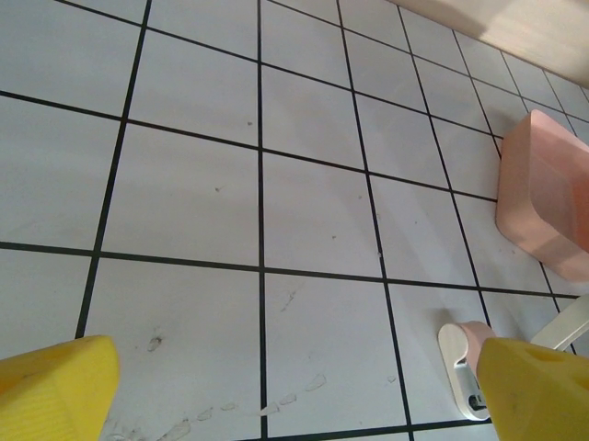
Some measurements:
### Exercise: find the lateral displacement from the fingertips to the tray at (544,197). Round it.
Maybe 29 cm right.

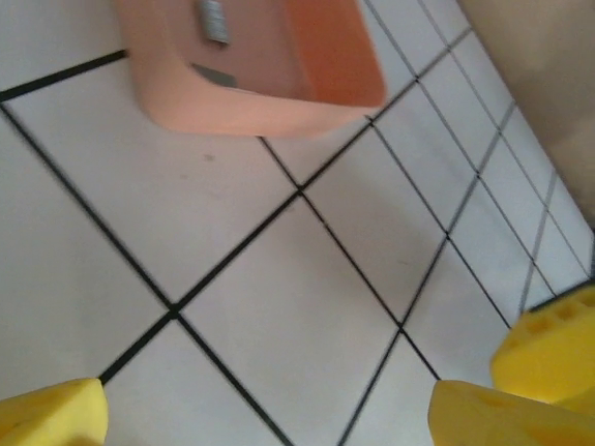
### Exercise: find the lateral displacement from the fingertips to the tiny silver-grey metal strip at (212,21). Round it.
Maybe 3 cm left.

